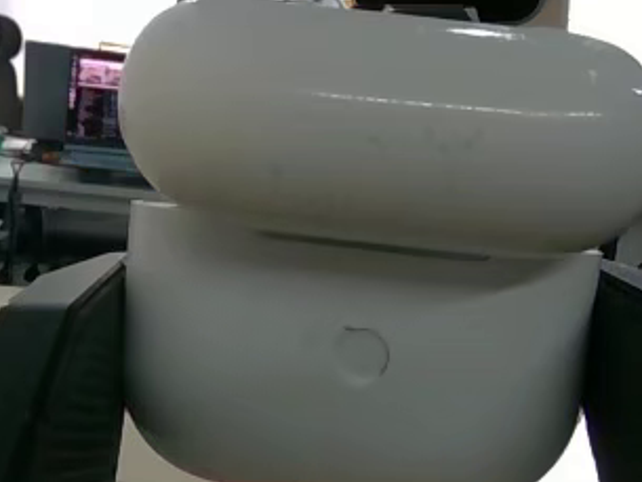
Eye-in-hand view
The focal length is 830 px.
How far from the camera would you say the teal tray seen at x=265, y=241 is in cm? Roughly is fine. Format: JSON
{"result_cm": null}
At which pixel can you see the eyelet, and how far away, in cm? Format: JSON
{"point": null, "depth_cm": null}
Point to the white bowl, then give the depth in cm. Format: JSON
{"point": null, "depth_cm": null}
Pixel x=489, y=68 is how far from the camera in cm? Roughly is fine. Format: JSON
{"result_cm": 8}
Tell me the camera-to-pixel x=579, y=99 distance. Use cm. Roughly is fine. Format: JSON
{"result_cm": 8}
